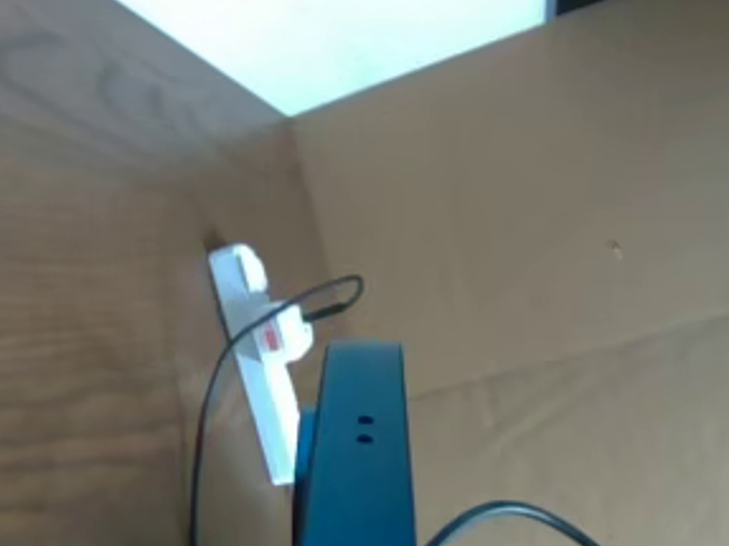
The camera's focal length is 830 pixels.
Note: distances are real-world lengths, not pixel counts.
distance the point at <394, 85> and the point at <588, 46> Answer: 246 mm
What is the range offset of the point at <394, 85> behind the point at <110, 194>? Answer: 545 mm
What is the distance between the point at <110, 194> and the point at <646, 438>, measured point to point? Answer: 727 mm
